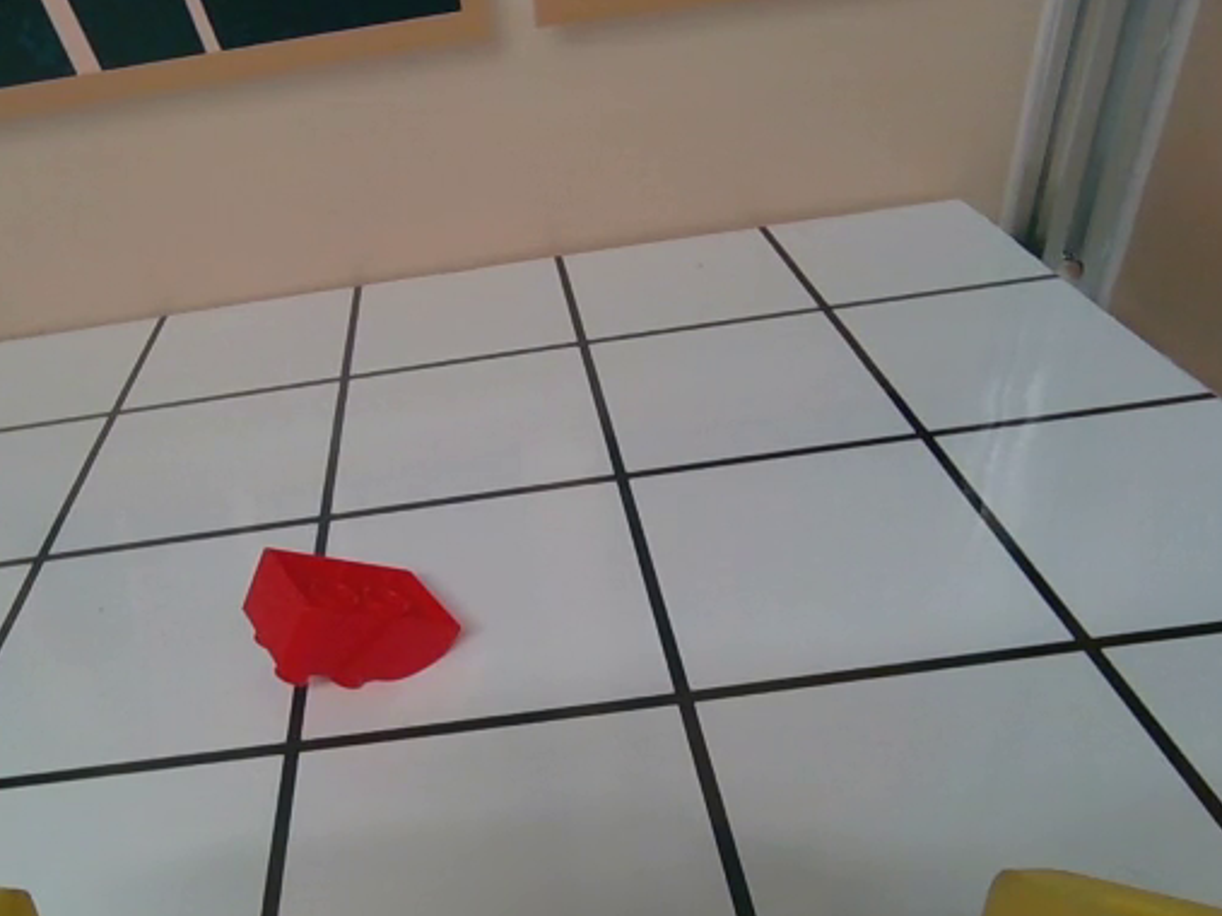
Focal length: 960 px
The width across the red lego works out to 3.4 cm.
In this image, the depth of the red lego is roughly 24.1 cm.
